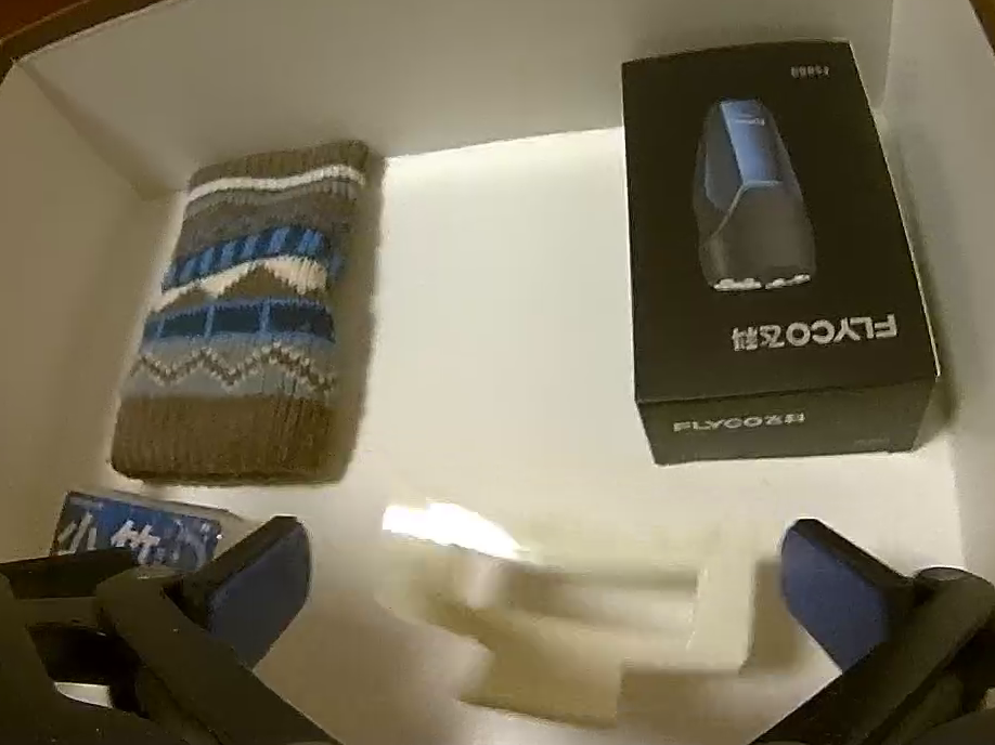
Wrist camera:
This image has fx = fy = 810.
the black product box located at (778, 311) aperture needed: 3.1 inches.
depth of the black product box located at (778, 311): 8.1 inches.
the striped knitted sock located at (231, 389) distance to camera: 10.3 inches.
